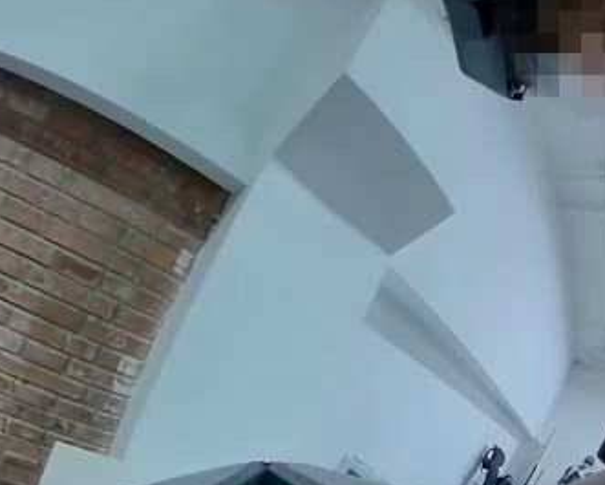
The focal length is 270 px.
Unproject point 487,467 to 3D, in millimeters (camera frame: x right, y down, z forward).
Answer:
(1796, 1867, 1754)

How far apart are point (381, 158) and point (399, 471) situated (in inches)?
61.45

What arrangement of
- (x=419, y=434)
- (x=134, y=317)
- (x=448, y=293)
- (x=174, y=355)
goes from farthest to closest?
(x=419, y=434)
(x=448, y=293)
(x=134, y=317)
(x=174, y=355)

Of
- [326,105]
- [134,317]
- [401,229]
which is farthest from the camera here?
[401,229]

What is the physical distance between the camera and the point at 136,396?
1.672 feet

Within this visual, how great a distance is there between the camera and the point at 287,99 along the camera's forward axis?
2.183 ft

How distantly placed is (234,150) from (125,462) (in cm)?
72.2

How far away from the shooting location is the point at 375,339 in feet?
3.33

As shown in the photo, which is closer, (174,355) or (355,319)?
(174,355)

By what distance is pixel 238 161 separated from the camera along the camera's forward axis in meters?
0.62

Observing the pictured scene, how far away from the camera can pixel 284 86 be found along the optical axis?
2.236ft

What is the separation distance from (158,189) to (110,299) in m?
0.30

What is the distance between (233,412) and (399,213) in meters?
0.61

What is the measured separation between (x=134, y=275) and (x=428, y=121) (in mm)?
773

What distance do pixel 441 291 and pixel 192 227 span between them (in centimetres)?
86.2

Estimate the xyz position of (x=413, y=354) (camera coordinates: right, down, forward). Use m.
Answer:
(0.519, 0.477, 1.153)

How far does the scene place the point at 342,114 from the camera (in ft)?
1.78

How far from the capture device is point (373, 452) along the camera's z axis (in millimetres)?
1034

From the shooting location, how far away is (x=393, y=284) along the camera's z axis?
3.063ft

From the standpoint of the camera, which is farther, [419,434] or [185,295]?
[419,434]

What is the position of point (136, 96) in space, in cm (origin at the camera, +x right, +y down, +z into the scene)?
(-32.0, -31.9, 51.0)

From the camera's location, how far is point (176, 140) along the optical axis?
1.815ft

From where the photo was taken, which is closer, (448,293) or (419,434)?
(448,293)
